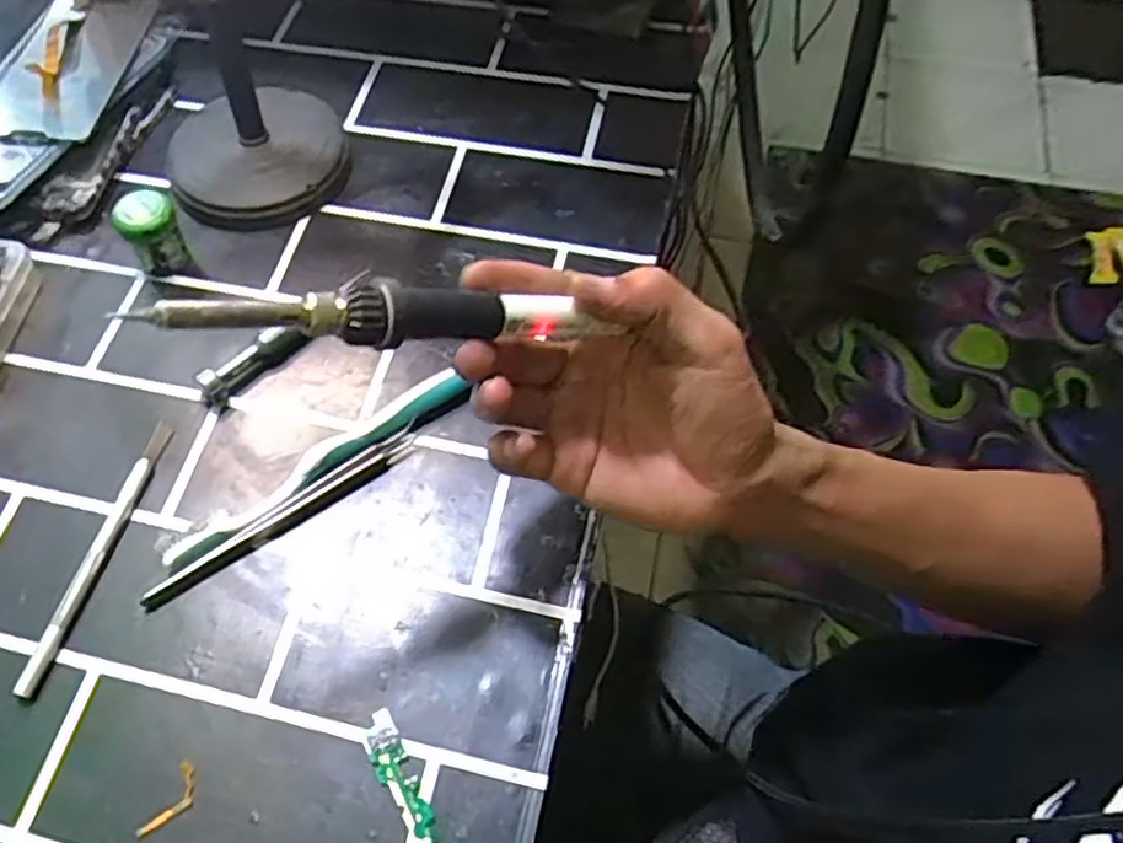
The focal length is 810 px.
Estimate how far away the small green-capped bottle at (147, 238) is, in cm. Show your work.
Edges: (135, 189), (163, 276)
Actual size across the line of sight ≈ 5.0 cm
Size in pixels = √((163 − 135)² + (276 − 189)²) = 91 px
Distance = focal length × actual size ÷ size in pixels = 810 × 5.0 ÷ 91 = 44.5 cm
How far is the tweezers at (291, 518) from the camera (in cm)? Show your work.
Edges: (141, 606), (413, 437)
Actual size across the line of sight ≈ 14.7 cm
Size in pixels = √((413 − 141)² + (606 − 437)²) = 320 px
Distance = focal length × actual size ÷ size in pixels = 810 × 14.7 ÷ 320 = 37.2 cm
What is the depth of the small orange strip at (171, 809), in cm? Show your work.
Edges: (191, 763), (141, 839)
Actual size across the line of sight ≈ 3.6 cm
Size in pixels = √((191 − 141)² + (839 − 763)²) = 91 px
Distance = focal length × actual size ÷ size in pixels = 810 × 3.6 ÷ 91 = 32.0 cm
